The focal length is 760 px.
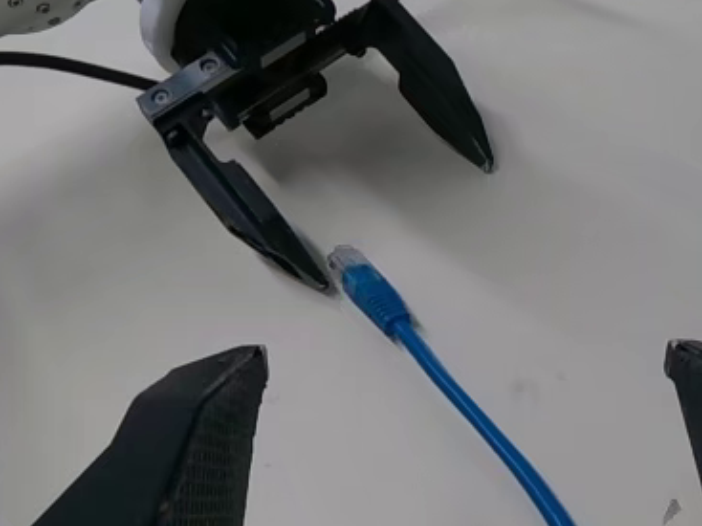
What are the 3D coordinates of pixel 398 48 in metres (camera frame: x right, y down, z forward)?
(0.018, -0.080, 0.283)

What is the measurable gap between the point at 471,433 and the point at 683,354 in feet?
0.385

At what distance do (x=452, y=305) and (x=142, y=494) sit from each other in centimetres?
18.3

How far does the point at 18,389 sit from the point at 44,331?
26 mm

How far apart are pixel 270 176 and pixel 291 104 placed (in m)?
0.036

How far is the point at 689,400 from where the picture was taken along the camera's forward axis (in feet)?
0.313

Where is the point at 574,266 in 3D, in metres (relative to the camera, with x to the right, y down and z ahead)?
(0.071, 0.001, 0.237)

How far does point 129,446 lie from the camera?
0.073 metres

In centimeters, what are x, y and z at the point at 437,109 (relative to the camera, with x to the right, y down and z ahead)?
(3.2, -5.7, 28.2)

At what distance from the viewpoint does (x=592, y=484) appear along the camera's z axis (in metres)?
0.186

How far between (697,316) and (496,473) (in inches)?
2.92

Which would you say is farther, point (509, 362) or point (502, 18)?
point (502, 18)

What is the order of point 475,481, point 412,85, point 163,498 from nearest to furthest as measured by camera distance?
point 163,498
point 475,481
point 412,85

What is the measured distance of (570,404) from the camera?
204 mm

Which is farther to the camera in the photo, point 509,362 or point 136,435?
point 509,362

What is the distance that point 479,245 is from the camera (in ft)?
0.834

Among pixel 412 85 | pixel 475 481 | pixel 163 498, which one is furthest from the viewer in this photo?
pixel 412 85

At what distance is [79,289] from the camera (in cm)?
31.0

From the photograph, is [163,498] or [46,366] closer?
[163,498]

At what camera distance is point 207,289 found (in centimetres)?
28.2

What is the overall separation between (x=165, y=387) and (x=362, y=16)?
22.8cm

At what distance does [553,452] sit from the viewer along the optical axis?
196 millimetres

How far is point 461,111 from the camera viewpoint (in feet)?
0.893
